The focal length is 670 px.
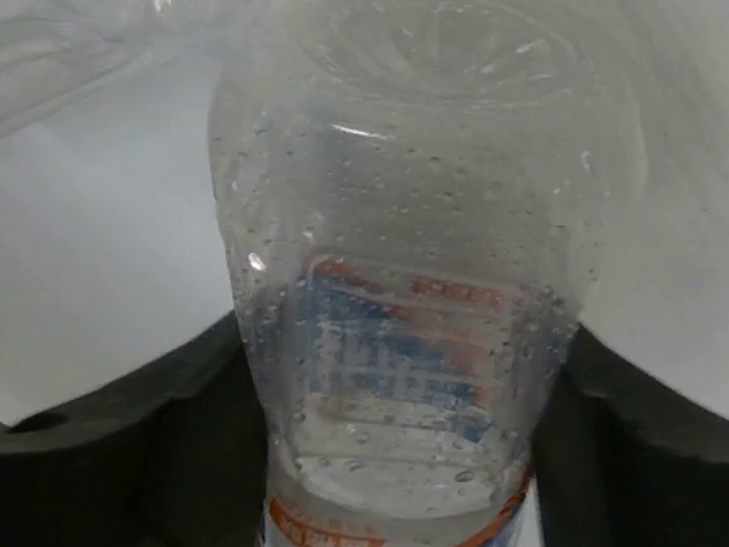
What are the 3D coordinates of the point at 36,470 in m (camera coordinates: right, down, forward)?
(-0.027, 0.016, 0.059)

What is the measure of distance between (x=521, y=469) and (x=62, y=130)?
0.12m

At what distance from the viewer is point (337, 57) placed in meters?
0.14

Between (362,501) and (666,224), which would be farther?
(666,224)

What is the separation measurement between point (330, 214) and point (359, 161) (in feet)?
0.04

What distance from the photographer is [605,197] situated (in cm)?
15.3

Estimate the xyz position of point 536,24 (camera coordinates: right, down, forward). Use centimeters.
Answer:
(3.4, -5.0, 12.8)

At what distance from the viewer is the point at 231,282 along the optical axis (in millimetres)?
182

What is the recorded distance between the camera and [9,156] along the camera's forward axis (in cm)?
16.2

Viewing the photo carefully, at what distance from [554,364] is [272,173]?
0.08 m

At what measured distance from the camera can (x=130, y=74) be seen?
0.474 feet

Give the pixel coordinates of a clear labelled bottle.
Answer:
(417,238)

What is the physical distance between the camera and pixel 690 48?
0.419 ft

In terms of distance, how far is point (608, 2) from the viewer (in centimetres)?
12.3

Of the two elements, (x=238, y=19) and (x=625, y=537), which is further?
(x=238, y=19)

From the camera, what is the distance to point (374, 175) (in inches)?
5.41

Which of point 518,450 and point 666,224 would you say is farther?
point 666,224

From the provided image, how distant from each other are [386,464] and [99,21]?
10.3 centimetres
